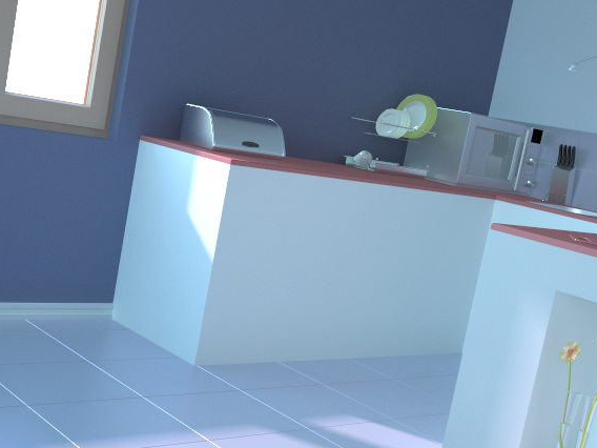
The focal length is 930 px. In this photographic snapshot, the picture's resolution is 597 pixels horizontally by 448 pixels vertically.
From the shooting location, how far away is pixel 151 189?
3592 millimetres

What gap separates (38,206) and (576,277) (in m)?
1.99

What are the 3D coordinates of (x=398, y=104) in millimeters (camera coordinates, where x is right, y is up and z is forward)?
(492, 584, 4597)

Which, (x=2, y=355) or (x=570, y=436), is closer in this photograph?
(x=570, y=436)

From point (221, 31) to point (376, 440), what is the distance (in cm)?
182

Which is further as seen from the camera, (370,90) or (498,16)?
(498,16)

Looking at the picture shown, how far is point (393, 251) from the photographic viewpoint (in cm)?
389

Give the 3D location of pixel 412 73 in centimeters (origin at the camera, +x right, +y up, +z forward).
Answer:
(56, 74, 461)

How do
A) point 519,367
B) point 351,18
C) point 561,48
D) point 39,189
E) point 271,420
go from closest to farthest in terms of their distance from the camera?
point 519,367, point 271,420, point 39,189, point 351,18, point 561,48

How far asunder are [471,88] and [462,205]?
103cm

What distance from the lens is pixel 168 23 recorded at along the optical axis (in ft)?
12.0

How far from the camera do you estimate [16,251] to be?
135 inches

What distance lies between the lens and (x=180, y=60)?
12.2 ft

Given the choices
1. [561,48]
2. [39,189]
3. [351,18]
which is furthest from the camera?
[561,48]

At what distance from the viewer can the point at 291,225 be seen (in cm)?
349

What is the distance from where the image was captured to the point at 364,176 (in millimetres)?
3789

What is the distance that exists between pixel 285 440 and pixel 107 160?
4.65ft

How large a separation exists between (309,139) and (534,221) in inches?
41.9

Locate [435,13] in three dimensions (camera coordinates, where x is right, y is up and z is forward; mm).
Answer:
(675, 1037, 4631)

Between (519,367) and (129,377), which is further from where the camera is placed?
(129,377)

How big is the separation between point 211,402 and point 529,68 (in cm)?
280

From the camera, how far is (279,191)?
3.41m

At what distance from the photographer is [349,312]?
380 centimetres
